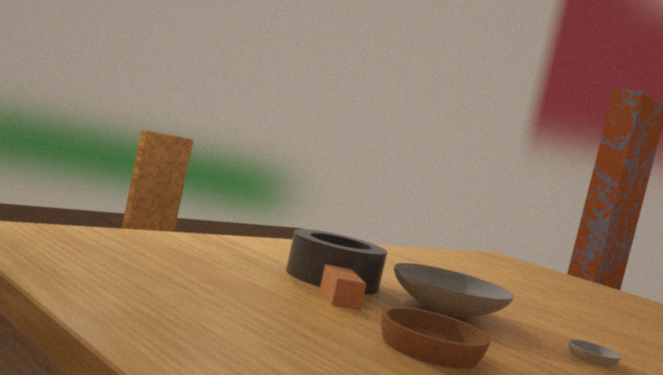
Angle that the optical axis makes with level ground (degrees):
3
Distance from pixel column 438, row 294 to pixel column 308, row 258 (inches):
5.9
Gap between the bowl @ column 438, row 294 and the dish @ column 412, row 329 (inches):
2.5
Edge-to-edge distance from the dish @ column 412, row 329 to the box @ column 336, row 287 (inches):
2.2
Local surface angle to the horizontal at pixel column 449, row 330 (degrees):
75
